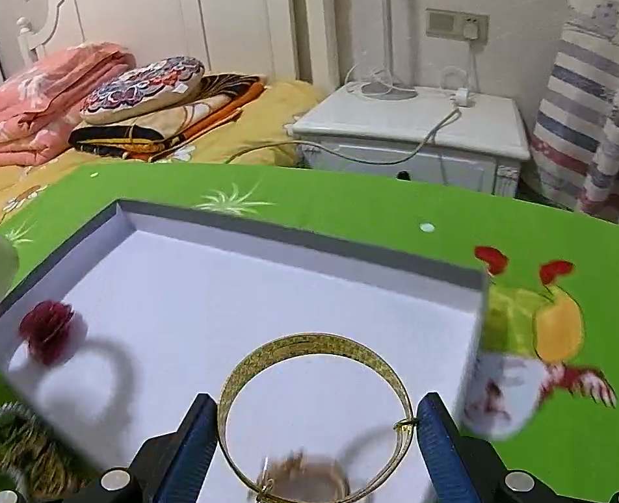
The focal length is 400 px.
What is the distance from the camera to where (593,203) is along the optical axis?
592 millimetres

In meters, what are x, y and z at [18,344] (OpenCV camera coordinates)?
(-0.213, 0.060, 0.230)

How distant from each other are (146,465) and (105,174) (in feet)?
1.493

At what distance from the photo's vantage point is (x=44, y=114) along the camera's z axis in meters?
1.035

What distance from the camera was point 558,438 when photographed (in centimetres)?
15.0

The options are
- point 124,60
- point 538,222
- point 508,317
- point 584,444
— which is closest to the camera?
point 584,444

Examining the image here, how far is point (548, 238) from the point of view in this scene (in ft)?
0.878

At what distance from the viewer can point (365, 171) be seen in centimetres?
90.0

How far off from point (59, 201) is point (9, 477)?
1.144 feet

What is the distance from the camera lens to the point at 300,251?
25.3 centimetres

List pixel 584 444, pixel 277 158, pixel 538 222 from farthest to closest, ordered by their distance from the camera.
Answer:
pixel 277 158
pixel 538 222
pixel 584 444

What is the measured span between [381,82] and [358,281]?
100.9 centimetres

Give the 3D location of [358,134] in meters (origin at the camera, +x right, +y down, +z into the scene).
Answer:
(0.106, -0.260, 0.855)

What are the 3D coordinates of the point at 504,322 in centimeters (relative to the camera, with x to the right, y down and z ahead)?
(11.4, 3.9, 21.2)

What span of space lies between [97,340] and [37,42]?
2.015 meters

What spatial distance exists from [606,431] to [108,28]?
1779 mm

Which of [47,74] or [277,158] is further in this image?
[47,74]

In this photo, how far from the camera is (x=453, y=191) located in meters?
0.326

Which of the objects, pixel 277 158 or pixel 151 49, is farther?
pixel 151 49

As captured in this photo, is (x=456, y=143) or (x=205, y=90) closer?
(x=456, y=143)

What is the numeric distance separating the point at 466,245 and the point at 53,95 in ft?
4.375

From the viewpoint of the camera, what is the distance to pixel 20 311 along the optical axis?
0.239 m

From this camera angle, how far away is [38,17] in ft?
4.444
